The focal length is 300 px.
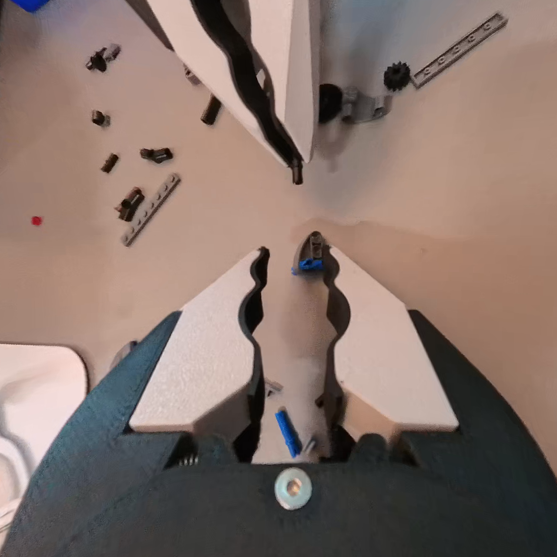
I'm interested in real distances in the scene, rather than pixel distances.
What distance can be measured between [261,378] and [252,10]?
0.394 ft

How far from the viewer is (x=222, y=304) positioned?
9.7 centimetres

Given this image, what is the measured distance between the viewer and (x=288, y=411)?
16.6cm

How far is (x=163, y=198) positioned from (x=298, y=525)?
0.709 feet

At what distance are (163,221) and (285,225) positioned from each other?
0.314 ft

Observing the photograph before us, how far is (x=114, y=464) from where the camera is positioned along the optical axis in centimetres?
5.8

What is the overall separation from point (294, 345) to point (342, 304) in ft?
0.262

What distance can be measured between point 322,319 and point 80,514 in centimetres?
12.9

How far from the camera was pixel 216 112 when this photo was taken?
0.690 ft

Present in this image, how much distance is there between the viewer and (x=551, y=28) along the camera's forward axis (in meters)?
0.135

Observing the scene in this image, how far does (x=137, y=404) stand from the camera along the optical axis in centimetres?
6.8

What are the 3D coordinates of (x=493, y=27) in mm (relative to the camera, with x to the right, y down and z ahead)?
(108, -125, 143)

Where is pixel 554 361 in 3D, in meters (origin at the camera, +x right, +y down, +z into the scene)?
(0.120, 0.036, 0.121)

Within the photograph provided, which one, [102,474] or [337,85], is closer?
[102,474]

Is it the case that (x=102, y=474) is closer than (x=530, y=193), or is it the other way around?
(x=102, y=474)

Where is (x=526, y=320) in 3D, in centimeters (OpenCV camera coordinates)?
(11.2, 1.9, 12.7)

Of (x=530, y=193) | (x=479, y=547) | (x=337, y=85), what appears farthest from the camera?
(x=337, y=85)

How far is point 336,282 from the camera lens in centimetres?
10.5

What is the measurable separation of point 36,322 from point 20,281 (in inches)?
1.80

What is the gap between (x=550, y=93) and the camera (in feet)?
0.435

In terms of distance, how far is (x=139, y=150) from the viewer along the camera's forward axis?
23.8 centimetres

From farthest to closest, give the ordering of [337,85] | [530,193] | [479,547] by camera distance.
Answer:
1. [337,85]
2. [530,193]
3. [479,547]
